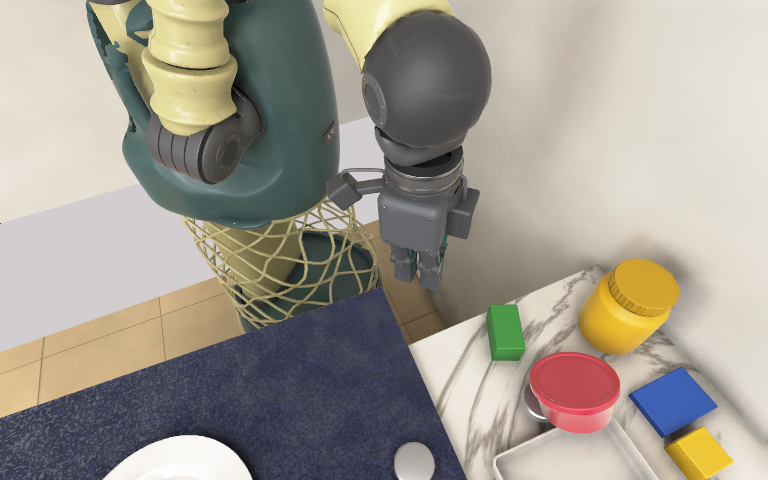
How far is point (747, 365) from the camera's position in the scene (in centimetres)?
51.6

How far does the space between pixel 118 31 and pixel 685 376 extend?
1.057 meters

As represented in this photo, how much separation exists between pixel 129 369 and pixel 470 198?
1.693 meters

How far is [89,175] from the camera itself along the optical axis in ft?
6.822

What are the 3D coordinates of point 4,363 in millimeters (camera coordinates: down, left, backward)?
(480, 1474, -1615)

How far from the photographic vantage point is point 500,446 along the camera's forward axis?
53.7cm

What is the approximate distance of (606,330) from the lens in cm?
56.8

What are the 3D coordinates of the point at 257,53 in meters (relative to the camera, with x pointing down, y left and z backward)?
(-0.311, 0.211, -0.694)

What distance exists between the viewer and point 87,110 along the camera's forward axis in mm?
1861

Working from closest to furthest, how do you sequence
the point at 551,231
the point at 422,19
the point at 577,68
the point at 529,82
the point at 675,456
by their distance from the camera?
the point at 422,19 < the point at 675,456 < the point at 577,68 < the point at 529,82 < the point at 551,231

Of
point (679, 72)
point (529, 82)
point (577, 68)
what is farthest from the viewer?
point (529, 82)

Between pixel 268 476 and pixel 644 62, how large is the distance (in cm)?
68.8

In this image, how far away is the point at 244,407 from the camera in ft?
1.868

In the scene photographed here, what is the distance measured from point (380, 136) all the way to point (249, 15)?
522 mm

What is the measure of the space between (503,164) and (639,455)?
56.4 centimetres

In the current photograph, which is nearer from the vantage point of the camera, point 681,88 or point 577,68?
point 681,88

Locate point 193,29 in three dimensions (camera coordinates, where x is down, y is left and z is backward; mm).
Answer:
(-287, 260, -568)

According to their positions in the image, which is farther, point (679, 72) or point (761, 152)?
point (679, 72)

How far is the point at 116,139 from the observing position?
200.5 cm

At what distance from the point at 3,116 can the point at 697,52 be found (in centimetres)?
235.6

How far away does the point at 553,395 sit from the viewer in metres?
0.508

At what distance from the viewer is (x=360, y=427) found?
54.8 cm
